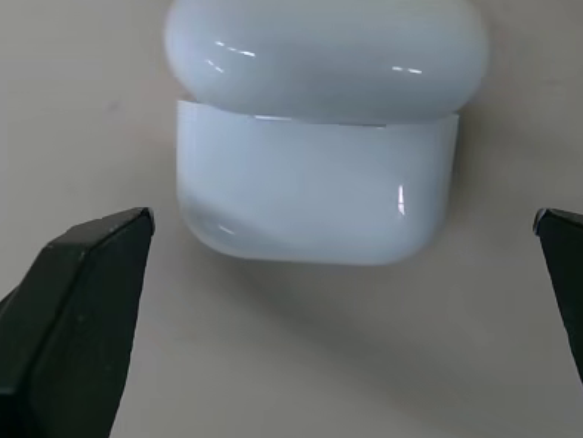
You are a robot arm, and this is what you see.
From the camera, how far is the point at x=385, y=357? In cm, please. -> 11.5
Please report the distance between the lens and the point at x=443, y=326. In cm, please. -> 11.3
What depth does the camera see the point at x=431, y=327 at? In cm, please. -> 11.3
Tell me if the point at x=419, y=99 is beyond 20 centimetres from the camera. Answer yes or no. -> no
